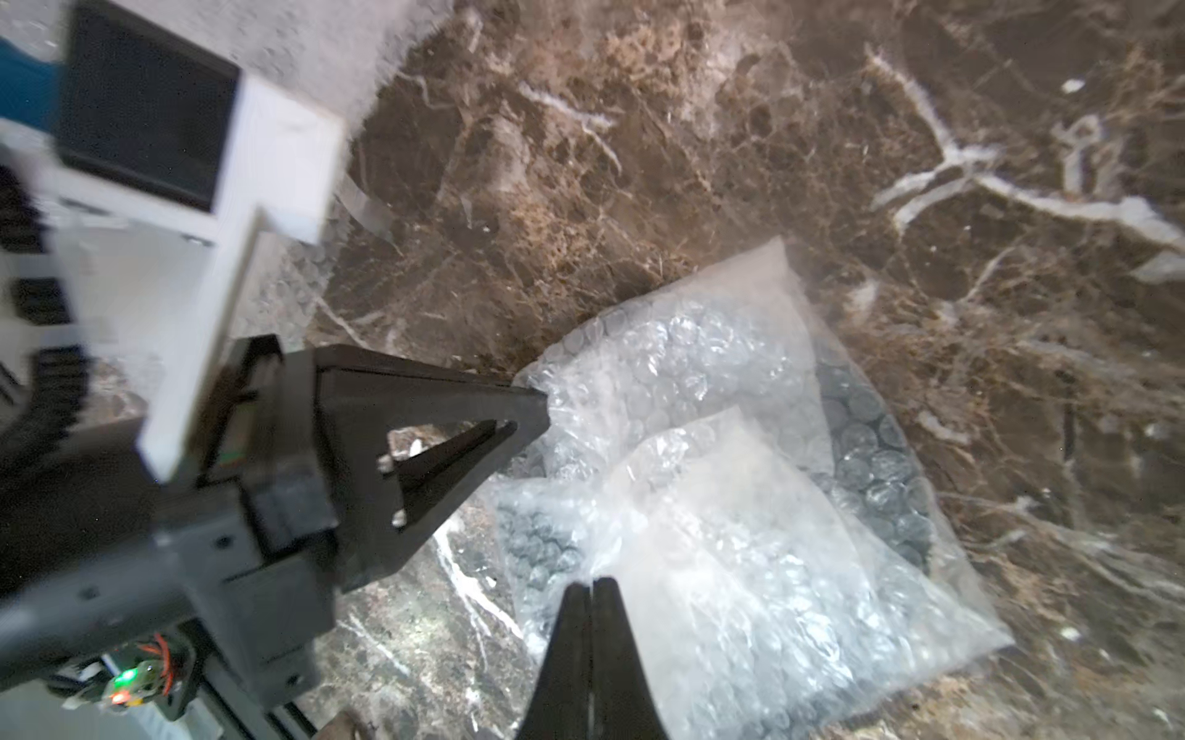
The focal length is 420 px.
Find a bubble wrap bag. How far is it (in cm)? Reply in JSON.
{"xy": [738, 546], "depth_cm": 13.7}
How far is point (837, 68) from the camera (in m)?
0.141
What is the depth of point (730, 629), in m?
0.138
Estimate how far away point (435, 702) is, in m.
0.220
